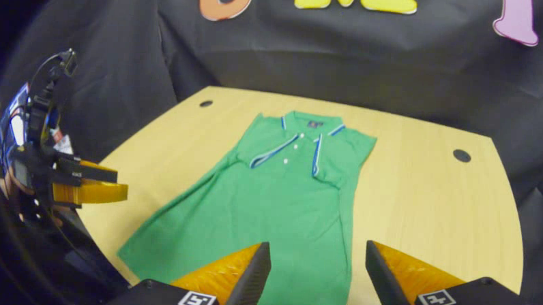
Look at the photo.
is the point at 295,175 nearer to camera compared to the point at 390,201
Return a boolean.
false

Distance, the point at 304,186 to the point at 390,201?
163 mm

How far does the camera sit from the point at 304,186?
403 mm

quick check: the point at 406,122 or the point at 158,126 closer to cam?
the point at 406,122

